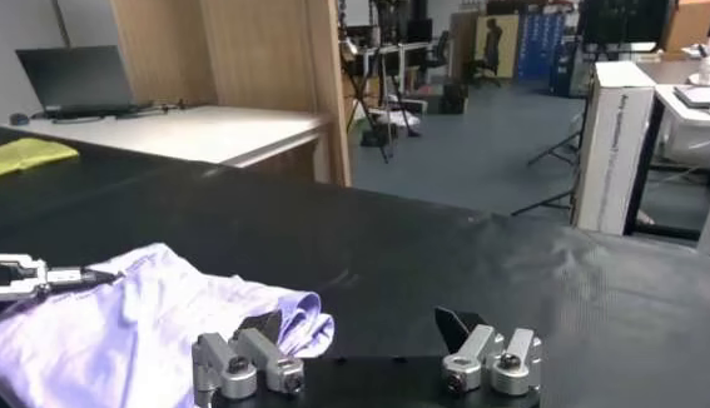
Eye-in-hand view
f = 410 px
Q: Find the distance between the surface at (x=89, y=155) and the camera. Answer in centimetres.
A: 104.6
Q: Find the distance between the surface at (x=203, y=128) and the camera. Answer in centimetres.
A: 132.4
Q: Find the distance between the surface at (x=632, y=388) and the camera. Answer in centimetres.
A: 32.1
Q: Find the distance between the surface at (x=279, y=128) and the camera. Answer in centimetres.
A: 128.8
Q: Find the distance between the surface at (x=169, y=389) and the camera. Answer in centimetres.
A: 28.9
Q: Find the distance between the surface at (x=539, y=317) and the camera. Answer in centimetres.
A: 40.2
